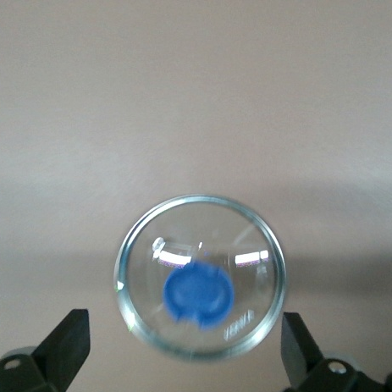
- Give the distance from the end effector fingertips to the lid at pixel [188, 234].
- Distance from the claw tips to the lid at pixel [188, 234] is estimated at 17.9 centimetres.
